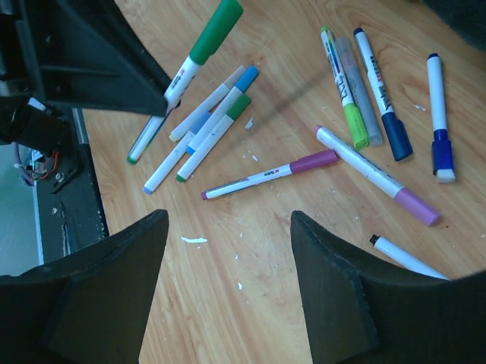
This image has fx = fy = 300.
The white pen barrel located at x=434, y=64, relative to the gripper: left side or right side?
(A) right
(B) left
A
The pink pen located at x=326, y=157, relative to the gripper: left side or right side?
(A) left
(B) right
B
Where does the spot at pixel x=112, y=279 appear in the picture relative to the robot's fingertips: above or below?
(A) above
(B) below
B
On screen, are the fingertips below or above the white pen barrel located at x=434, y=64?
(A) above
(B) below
B
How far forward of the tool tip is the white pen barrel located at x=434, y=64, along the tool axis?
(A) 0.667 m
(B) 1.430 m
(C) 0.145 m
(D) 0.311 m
C
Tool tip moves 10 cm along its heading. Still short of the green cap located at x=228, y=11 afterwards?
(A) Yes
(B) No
B
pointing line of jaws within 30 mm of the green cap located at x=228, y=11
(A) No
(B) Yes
A
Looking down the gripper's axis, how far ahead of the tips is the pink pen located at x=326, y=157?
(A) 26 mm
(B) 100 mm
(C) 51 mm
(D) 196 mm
B
